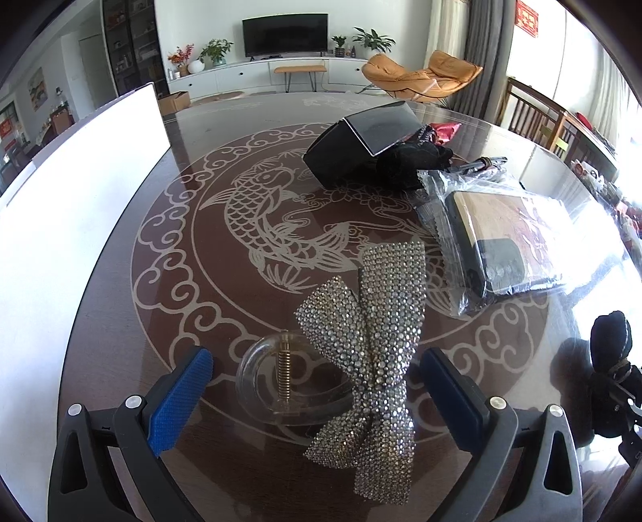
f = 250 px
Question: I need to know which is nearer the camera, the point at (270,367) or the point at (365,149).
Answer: The point at (270,367).

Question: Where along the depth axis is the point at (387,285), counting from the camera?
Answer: 4 in.

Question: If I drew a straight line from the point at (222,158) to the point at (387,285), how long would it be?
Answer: 9 in.

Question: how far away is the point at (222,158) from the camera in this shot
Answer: 9 in.

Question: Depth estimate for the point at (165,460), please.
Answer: 3 in.

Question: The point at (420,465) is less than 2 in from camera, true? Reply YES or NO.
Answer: NO.

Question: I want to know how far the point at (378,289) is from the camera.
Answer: 4 in.

